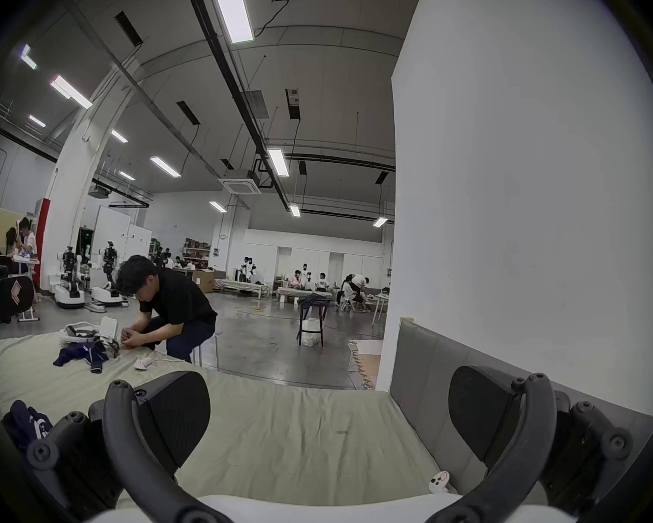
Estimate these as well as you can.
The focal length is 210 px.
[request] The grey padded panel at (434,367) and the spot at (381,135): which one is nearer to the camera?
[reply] The grey padded panel at (434,367) is the nearer one.
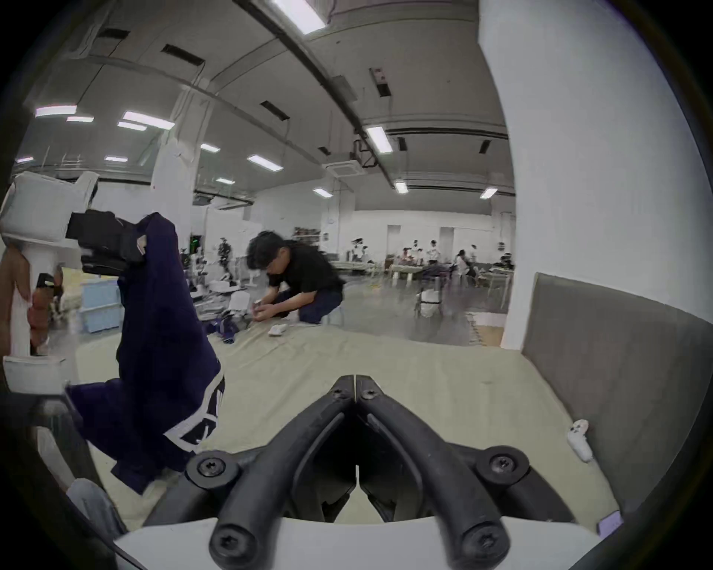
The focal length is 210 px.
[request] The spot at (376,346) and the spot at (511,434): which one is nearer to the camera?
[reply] The spot at (511,434) is the nearer one.
